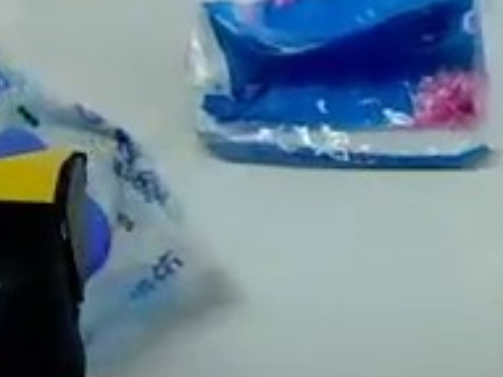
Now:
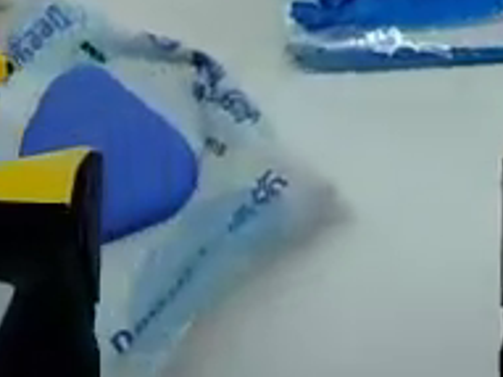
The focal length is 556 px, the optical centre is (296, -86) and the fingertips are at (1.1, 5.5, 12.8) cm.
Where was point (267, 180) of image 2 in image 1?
[167, 259]
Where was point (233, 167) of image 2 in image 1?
[139, 243]
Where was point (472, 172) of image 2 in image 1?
[357, 266]
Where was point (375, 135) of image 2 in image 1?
[270, 226]
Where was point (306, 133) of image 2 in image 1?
[210, 217]
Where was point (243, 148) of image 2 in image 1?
[150, 227]
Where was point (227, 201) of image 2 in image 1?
[131, 274]
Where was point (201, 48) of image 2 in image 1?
[123, 126]
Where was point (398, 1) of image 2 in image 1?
[305, 101]
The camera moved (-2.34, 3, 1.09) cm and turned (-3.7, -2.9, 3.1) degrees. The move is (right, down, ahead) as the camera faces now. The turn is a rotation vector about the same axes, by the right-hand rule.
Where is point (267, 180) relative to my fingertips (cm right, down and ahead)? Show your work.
In image 1: (167, 259)
Lens distortion: too large to triangulate
Depth ≈ 18.1 cm
Right of the camera ≈ -1.0 cm
Down from the camera ≈ 9.4 cm
From the fingertips = (right, down, depth) − fingertips = (-1.0, 9.4, 18.1) − (1.1, 5.5, 12.8) = (-2.1, 3.9, 5.3) cm
Is that point where the fingertips would close? no
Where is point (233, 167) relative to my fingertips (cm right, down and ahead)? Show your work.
In image 1: (139, 243)
Lens distortion: too large to triangulate
Depth ≈ 19.2 cm
Right of the camera ≈ -2.4 cm
Down from the camera ≈ 9.5 cm
From the fingertips = (right, down, depth) − fingertips = (-2.4, 9.5, 19.2) − (1.1, 5.5, 12.8) = (-3.5, 4.0, 6.4) cm
Is that point where the fingertips would close? no
